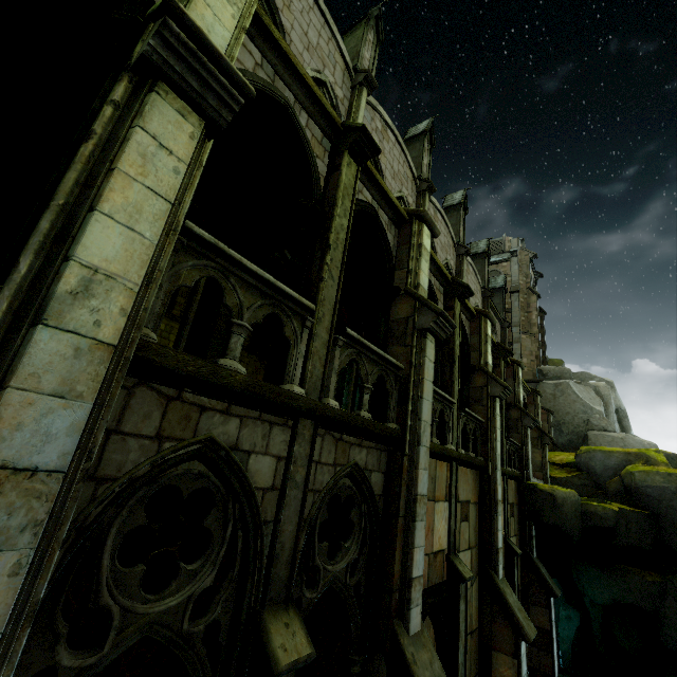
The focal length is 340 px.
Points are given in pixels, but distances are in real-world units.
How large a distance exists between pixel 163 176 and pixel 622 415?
39.9 meters

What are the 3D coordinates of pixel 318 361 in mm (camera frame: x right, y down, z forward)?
(-297, 345, 5137)

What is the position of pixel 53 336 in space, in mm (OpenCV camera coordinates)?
(-1898, -11, 2254)

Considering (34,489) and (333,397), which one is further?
(333,397)

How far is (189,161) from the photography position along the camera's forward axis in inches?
129

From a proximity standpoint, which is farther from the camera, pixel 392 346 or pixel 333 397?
pixel 392 346

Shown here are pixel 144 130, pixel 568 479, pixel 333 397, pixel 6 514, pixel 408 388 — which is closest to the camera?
pixel 6 514

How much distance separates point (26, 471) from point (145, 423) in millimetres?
1049

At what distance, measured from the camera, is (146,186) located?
284 centimetres

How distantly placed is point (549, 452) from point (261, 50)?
28.0m

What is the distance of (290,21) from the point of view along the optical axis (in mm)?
10492

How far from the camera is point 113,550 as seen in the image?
2959 mm

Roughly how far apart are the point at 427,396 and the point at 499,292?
28.3 m

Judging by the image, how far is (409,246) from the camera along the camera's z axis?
8.25 metres

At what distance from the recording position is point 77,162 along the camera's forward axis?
8.59ft

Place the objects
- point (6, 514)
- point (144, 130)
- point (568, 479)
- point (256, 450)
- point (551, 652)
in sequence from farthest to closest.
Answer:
point (568, 479) > point (551, 652) > point (256, 450) > point (144, 130) > point (6, 514)

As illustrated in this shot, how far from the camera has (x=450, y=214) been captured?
2303cm

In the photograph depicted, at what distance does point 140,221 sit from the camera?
277cm

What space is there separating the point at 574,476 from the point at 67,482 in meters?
24.8

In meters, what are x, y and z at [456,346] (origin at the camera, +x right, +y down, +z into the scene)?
(3.60, 0.24, 10.34)

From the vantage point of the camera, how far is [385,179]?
14.8 meters

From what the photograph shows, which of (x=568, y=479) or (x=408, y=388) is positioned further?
(x=568, y=479)

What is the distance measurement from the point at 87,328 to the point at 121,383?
1.73 ft
